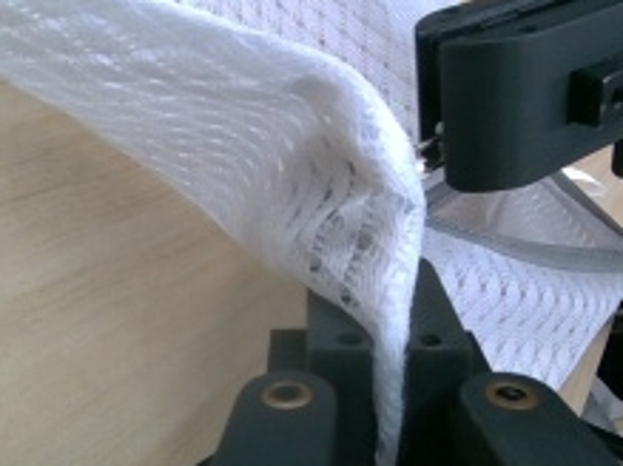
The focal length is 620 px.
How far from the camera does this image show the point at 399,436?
79 millimetres

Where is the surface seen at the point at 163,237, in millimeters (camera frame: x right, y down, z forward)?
(-37, 1, 156)

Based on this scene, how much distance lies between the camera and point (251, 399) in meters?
0.07

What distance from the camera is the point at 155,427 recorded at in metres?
0.14

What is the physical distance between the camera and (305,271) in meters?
0.10

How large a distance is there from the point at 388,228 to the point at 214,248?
0.09m

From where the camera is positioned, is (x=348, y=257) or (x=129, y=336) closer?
(x=348, y=257)

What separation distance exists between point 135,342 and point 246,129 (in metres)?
0.07

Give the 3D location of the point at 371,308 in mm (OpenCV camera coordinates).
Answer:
(8, 10, 85)

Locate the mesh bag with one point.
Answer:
[271, 103]

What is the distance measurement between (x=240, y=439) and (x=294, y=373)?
0.56 inches

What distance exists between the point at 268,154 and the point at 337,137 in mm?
16

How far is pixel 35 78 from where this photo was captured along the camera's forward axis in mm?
107

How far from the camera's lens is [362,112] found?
8.7cm

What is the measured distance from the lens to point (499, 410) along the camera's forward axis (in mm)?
67

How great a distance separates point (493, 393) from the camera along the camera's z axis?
71mm

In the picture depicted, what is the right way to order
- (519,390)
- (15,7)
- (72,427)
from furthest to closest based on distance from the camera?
(72,427) → (15,7) → (519,390)

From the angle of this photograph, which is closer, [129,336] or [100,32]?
[100,32]
